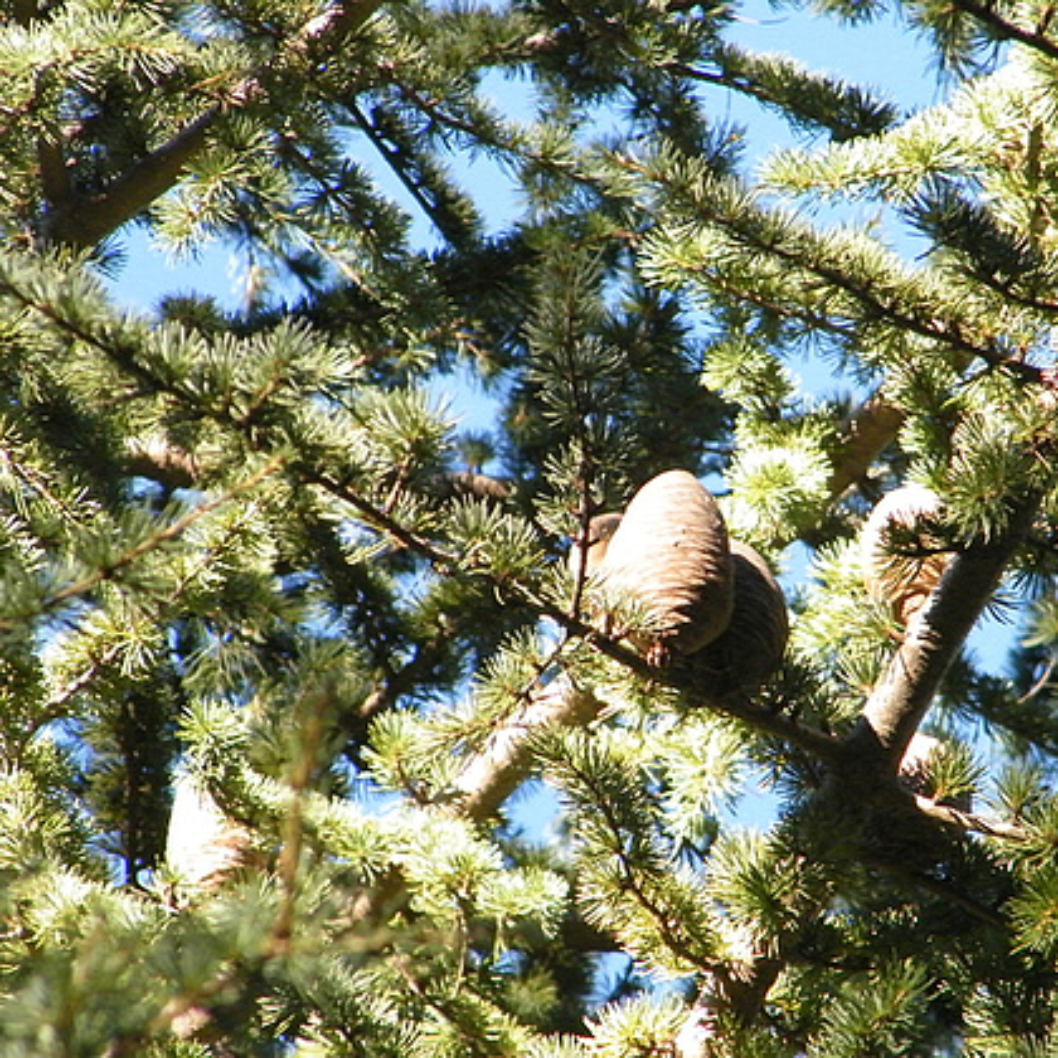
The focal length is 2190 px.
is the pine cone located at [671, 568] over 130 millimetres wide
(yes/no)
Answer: no
